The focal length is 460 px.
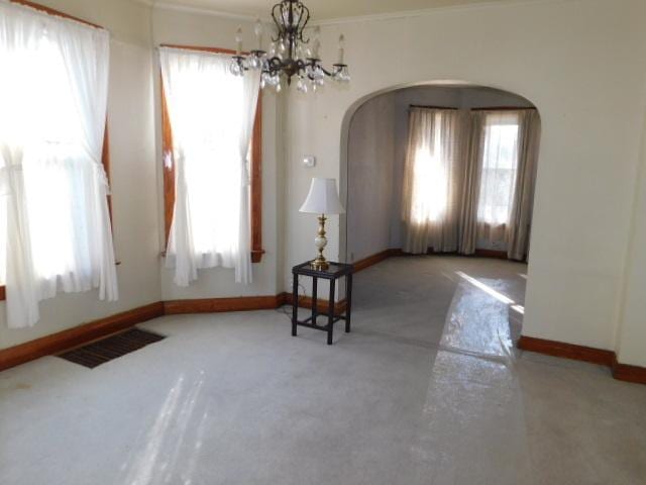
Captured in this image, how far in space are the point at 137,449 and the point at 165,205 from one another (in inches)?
96.4

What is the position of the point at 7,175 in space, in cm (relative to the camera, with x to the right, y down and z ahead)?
(-208, -44, 306)

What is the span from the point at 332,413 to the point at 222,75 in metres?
3.07

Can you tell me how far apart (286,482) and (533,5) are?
3.72m

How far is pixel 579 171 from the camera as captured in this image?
11.6ft

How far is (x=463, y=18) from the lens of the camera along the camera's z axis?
12.5 feet

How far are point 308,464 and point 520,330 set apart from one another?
277 centimetres

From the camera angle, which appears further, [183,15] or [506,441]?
[183,15]

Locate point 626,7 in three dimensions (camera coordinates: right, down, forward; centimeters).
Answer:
(215, -166, 328)

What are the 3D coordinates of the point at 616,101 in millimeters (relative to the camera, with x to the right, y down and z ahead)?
(2140, -1028, 3381)

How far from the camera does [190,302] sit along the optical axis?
14.9ft

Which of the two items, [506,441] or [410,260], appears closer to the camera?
[506,441]

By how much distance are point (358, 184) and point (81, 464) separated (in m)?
4.98

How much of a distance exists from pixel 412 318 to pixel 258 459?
257cm

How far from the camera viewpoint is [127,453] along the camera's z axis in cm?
236

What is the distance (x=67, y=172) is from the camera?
3459mm

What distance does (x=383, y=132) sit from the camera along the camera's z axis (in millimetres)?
7172

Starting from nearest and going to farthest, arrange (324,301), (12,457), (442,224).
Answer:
(12,457), (324,301), (442,224)

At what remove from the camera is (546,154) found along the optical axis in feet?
11.9

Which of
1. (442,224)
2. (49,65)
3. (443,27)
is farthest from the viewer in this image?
(442,224)

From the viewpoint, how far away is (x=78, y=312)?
12.3 feet

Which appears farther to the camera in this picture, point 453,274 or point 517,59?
point 453,274

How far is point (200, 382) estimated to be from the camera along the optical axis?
3148mm
